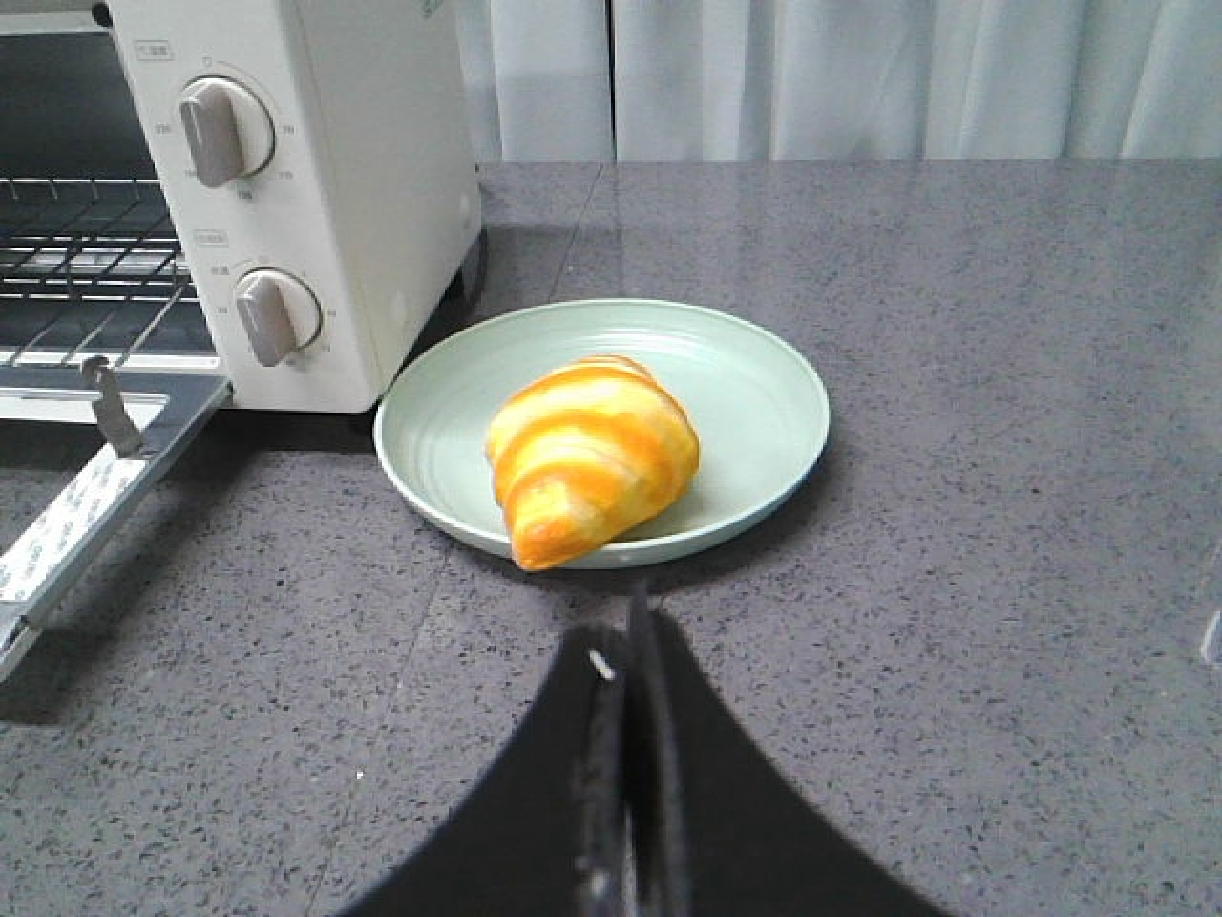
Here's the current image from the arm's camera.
Query: For a 3.7 cm opening, is the bread narrow enough?
[a] Yes [b] No
Result: b
Query: What's the camera depth reading for the bread?
[a] 19.0 cm [b] 32.8 cm
Result: b
